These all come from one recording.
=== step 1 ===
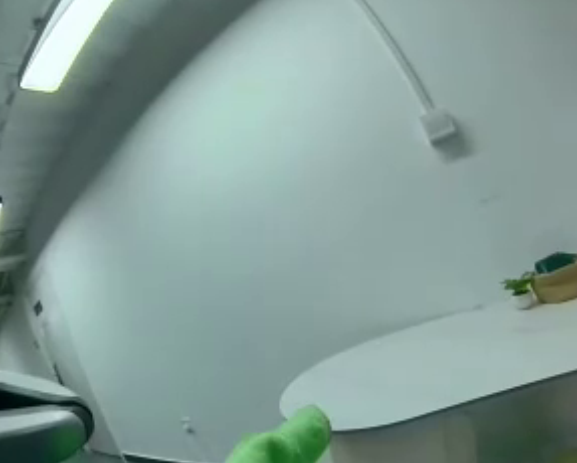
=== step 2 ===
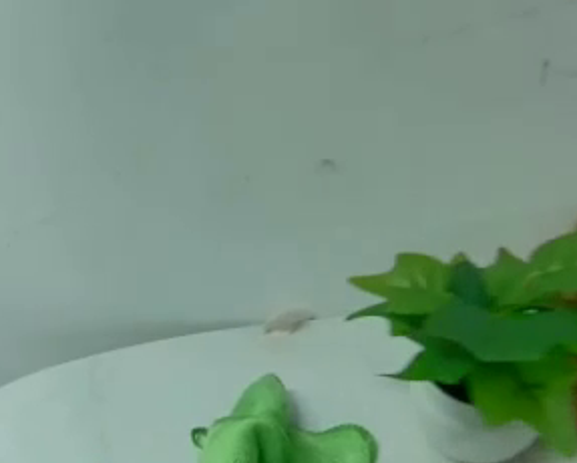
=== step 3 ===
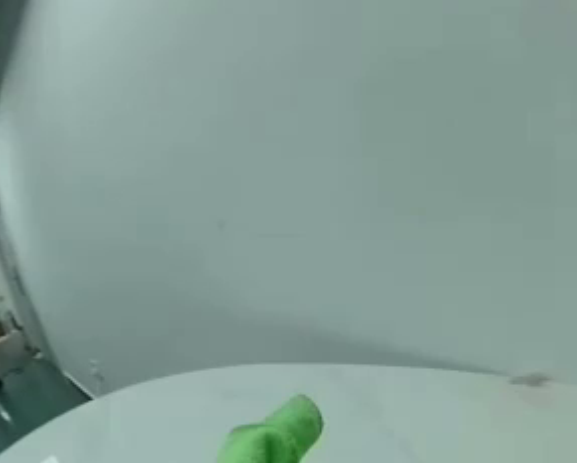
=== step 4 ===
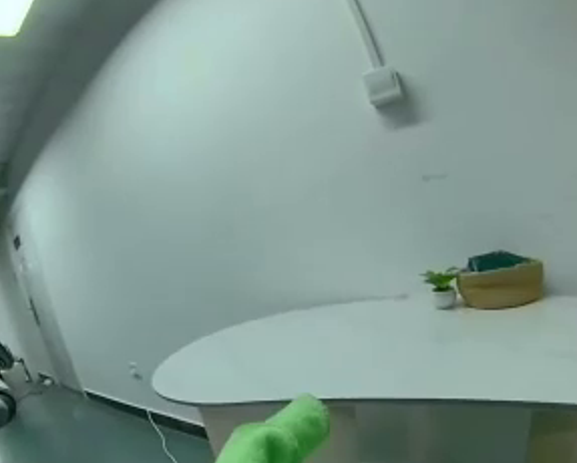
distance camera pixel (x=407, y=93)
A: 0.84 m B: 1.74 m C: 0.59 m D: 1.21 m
A

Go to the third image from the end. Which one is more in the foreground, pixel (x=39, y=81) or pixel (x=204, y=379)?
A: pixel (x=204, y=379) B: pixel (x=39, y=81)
A

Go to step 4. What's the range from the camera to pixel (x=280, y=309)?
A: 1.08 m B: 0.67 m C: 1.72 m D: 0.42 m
A

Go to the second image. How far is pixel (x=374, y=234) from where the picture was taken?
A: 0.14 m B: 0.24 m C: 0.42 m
B

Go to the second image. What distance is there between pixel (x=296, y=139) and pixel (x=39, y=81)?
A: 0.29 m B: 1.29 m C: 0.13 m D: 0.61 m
A

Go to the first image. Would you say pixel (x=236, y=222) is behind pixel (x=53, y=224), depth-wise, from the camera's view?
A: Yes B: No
B

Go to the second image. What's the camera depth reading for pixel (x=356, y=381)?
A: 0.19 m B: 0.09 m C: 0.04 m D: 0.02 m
A

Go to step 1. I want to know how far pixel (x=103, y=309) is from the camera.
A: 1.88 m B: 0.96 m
A

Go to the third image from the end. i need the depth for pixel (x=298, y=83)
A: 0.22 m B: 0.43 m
A

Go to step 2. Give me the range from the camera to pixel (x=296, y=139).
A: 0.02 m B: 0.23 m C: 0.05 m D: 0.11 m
B

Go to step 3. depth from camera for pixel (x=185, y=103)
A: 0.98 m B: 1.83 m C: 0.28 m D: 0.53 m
D

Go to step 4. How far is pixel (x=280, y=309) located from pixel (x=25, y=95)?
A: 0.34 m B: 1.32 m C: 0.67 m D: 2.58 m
D

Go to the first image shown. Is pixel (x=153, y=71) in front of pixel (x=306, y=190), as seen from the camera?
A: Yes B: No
B

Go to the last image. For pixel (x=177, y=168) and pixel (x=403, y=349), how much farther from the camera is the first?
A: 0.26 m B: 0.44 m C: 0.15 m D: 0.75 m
D

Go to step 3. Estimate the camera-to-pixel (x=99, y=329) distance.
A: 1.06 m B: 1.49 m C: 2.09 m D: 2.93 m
A

